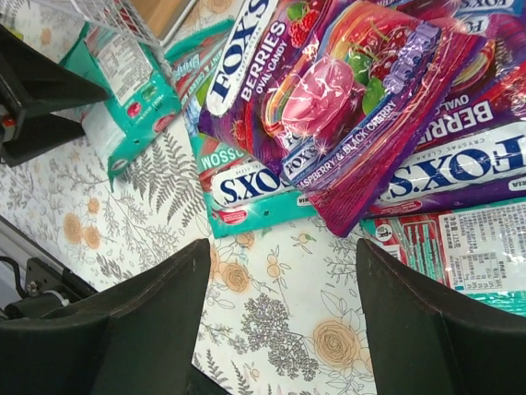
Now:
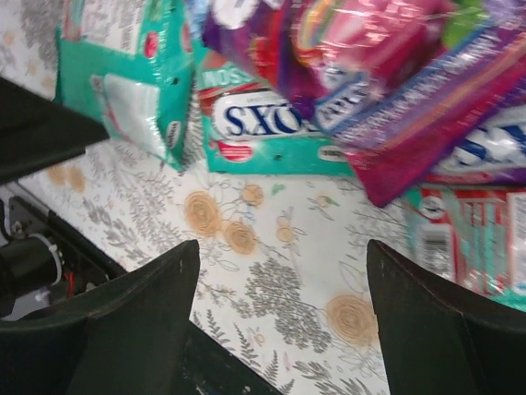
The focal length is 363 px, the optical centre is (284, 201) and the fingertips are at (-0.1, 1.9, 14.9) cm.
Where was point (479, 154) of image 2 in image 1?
[407, 186]
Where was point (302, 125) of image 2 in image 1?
[280, 183]
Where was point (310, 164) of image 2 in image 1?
[291, 212]
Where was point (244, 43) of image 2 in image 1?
[229, 126]
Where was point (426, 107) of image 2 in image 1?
[357, 155]
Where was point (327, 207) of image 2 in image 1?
[307, 242]
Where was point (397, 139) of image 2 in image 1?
[341, 180]
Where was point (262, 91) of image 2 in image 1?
[246, 164]
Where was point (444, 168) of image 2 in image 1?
[385, 200]
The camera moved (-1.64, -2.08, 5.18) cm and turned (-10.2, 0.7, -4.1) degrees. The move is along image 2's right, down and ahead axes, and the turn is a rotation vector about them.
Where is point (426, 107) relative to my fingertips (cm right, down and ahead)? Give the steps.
In image 1: (357, 155)
Lens distortion: small
With the camera's turn undone = (357, 155) rotated by (10.2, -0.7, 4.1) degrees = (361, 93)
Parallax in x = 361 − 426 = -65 px
Pixels from centre = 361 − 284 = 77 px
Depth = (focal length × move right − pixels from centre × move ahead) / parallax = (363 × (-1.64) − 77 × 5.18) / (-65) = (-595.32 − 398.86) / (-65) = -994.18 / (-65) = 15.3 cm
Right of the camera = (x − centre x) × depth / focal length = (426 − 284) × 15.3 / 363 = 6.0 cm
Down from the camera = (y − centre y) × depth / focal length = (107 − 201) × 15.3 / 363 = -4.0 cm
From the fingertips = (right, down, depth) − fingertips = (6.0, -4.0, 15.3) − (-0.1, 1.9, 14.9) = (6.1, -5.9, 0.4) cm
If I closed now, would that point be between the fingertips? no
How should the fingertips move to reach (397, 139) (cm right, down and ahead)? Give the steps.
In image 1: (341, 180)
Lens distortion: small
With the camera's turn undone = (341, 180) rotated by (10.2, -0.7, 4.1) degrees = (342, 118)
Parallax in x = 342 − 397 = -55 px
Pixels from centre = 342 − 284 = 58 px
Depth = (focal length × move right − pixels from centre × move ahead) / parallax = (363 × (-1.64) − 58 × 5.18) / (-55) = (-595.32 − 300.44) / (-55) = -895.76 / (-55) = 16.3 cm
Right of the camera = (x − centre x) × depth / focal length = (397 − 284) × 16.3 / 363 = 5.1 cm
Down from the camera = (y − centre y) × depth / focal length = (139 − 201) × 16.3 / 363 = -2.8 cm
From the fingertips = (right, down, depth) − fingertips = (5.1, -2.8, 16.3) − (-0.1, 1.9, 14.9) = (5.2, -4.7, 1.4) cm
If I closed now, would that point be between the fingertips? no
